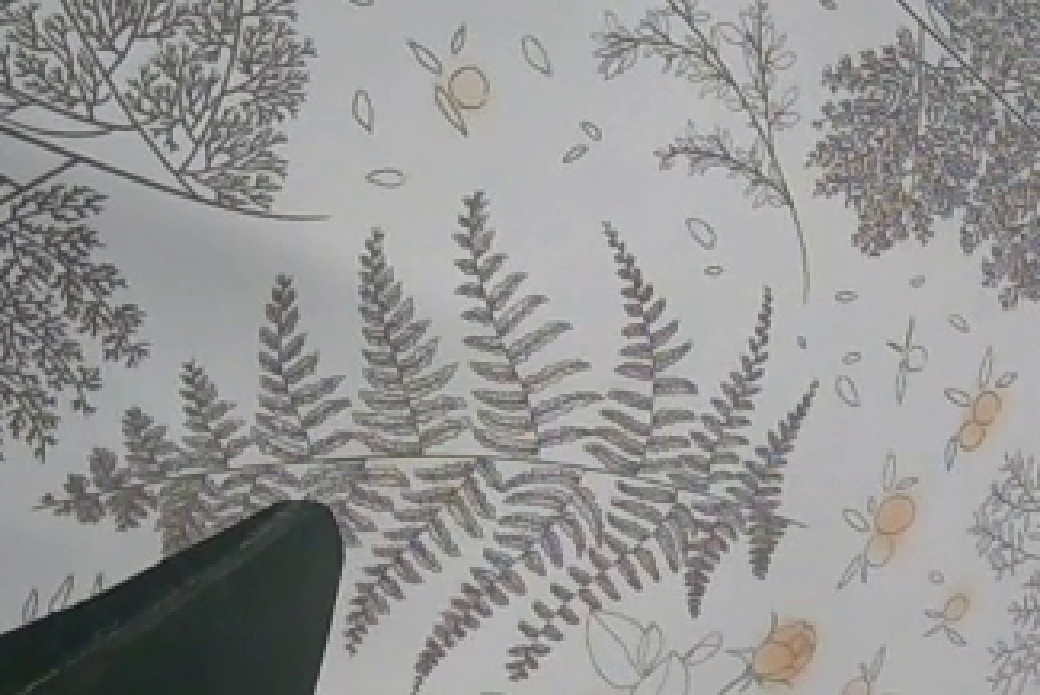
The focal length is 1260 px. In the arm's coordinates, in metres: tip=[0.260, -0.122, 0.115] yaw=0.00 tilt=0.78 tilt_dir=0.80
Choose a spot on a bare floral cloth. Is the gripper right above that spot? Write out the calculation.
Bare floral cloth: pixel (731, 568)
Spot straight below the gripper: (385, 329)
Offset right in the picture ≈ 0.078 m
Offset up in the picture ≈ -0.071 m
Picture right, in the arm's axes = (cos(yaw), sin(yaw)) = (cos(0.00), sin(0.00)) = (1.000, 0.000)
Picture up, in the arm's axes = (-sin(yaw), cos(yaw)) = (0.000, 1.000)
Move = offset right * picture right + offset up * picture up = 0.078 * (1.000, 0.000) + (-0.071) * (0.000, 1.000) = (0.078, -0.071) m
Target = tip + move = (0.260, -0.122) + (0.078, -0.071) = (0.338, -0.193) m
Length of the move = sqrt(0.078^2 + (-0.071)^2) = 0.105 m
Lined up (within 0.02 m)? 0.105 >= 0.02, so no
